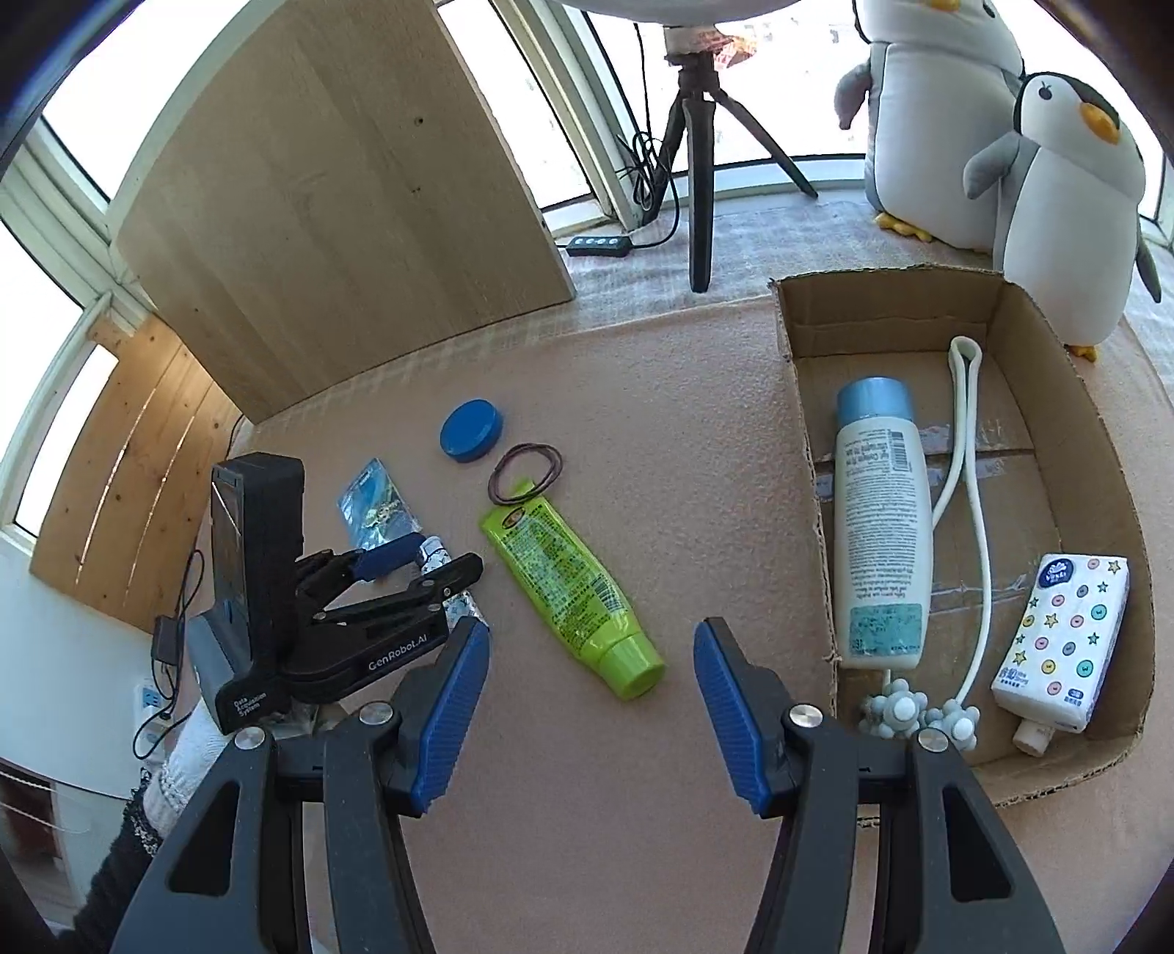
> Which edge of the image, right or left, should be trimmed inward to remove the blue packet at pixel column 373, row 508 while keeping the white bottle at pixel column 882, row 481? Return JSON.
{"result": "left"}
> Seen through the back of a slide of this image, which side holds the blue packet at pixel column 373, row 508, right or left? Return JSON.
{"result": "right"}
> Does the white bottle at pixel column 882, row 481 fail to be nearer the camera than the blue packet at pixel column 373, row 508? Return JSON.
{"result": "no"}
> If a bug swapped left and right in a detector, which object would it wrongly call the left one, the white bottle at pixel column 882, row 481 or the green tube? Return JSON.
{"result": "the white bottle"}
